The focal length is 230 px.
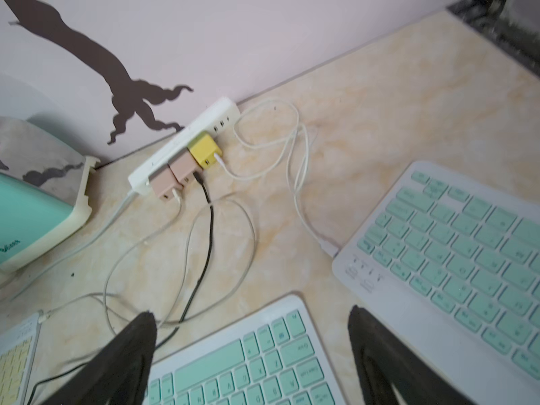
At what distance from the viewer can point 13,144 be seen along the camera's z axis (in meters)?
0.355

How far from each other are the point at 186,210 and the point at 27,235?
315 mm

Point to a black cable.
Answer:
(211, 227)

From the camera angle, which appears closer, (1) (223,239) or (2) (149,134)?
(1) (223,239)

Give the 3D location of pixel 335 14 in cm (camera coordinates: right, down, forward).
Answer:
(11.0, -29.7, 38.4)

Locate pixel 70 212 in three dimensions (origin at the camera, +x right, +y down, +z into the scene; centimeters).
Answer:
(-38.0, 1.7, 39.9)

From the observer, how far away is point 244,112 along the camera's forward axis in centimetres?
42.9

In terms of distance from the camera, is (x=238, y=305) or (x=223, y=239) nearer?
(x=238, y=305)

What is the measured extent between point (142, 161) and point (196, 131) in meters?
0.184

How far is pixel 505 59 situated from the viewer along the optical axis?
297mm

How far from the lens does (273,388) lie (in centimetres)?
21.5

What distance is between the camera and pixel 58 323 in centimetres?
34.2

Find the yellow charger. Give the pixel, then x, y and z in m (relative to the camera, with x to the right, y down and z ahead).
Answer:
[203,151], at (-0.114, -0.081, 0.372)

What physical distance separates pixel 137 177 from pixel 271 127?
0.248m

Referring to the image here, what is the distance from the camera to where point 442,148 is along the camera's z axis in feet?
0.886

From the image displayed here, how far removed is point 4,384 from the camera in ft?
1.040

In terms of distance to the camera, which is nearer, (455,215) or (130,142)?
(455,215)

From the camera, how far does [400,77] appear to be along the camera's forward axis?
1.119 feet

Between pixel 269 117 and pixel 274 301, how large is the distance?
28.3 cm
